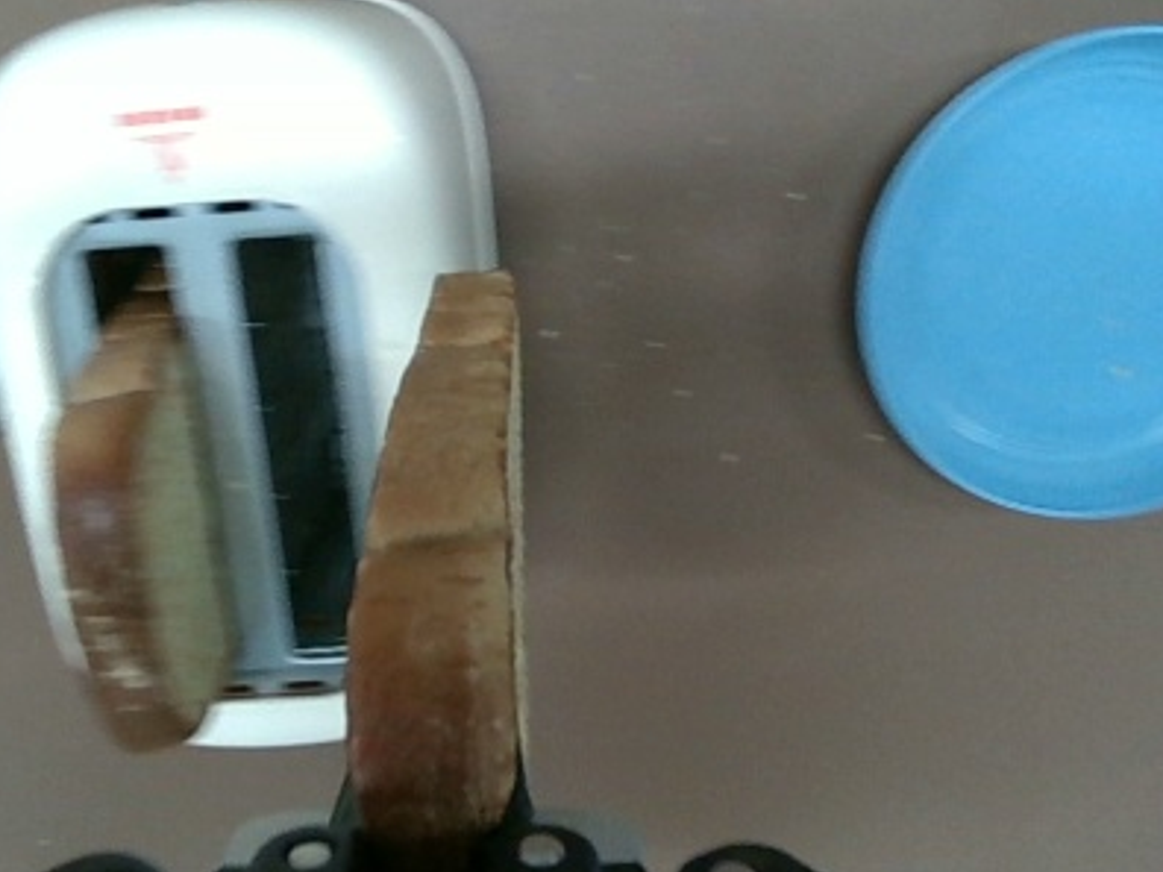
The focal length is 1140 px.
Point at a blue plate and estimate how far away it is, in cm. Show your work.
Pixel: (1123, 248)
Edges: (1118, 30), (1118, 515)
Apparent size = 515 - 30 = 485 px
True size ~ 19.8 cm
Distance = focal length * true size / apparent size = 1140 * 19.8 / 485 = 46.5 cm
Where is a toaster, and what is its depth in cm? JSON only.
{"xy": [265, 136], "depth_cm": 29.4}
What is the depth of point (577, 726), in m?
0.531
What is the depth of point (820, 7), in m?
0.438
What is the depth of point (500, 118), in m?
0.452
